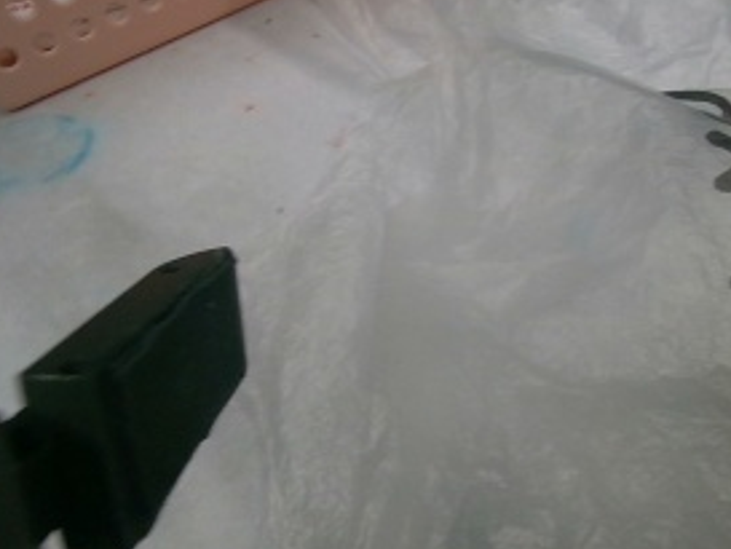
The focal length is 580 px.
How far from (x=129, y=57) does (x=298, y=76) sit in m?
0.078

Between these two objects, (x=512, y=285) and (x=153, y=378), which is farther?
(x=512, y=285)

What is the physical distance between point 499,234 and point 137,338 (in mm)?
131

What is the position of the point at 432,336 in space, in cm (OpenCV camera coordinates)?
(1.9, 1.8, 16.6)

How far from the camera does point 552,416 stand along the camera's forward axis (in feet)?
0.482

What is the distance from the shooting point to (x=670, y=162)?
0.586 ft

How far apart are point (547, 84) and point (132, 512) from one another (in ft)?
0.643

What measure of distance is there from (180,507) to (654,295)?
137 millimetres

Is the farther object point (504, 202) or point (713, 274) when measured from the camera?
point (504, 202)

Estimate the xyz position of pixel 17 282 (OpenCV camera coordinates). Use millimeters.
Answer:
(-111, 2, 203)

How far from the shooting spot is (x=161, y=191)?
0.219m

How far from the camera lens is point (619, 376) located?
14.8 centimetres

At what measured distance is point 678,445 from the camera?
0.135 metres

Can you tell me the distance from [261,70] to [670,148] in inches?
6.64

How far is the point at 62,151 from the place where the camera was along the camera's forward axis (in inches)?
9.44

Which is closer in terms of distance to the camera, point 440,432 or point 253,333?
point 440,432

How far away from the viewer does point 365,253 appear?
0.613 feet

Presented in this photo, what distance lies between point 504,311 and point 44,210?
16.7cm

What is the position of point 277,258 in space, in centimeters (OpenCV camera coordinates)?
(-2.8, -0.5, 19.2)

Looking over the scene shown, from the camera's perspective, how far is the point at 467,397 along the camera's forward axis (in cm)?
15.4

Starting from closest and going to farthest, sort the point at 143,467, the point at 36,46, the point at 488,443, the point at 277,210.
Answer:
the point at 143,467 → the point at 488,443 → the point at 277,210 → the point at 36,46

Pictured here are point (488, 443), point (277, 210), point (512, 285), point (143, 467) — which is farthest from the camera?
point (277, 210)

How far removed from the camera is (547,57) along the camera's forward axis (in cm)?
22.0
